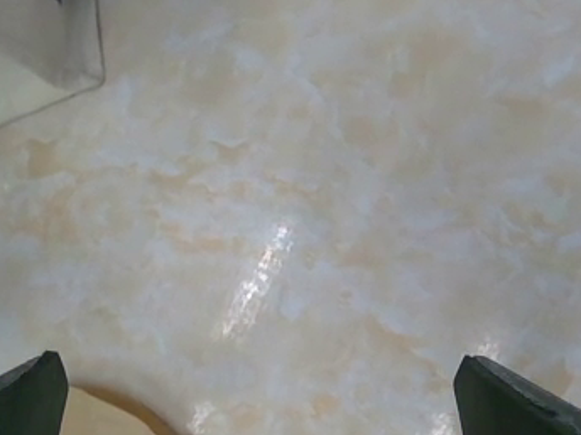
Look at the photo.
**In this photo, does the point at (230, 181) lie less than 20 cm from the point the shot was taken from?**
no

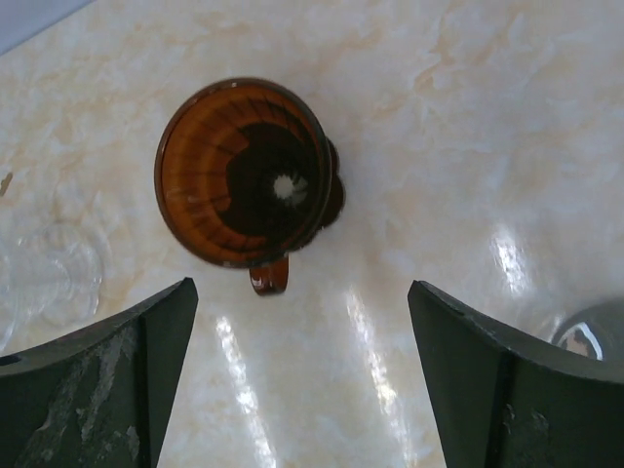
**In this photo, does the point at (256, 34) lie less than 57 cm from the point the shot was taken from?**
yes

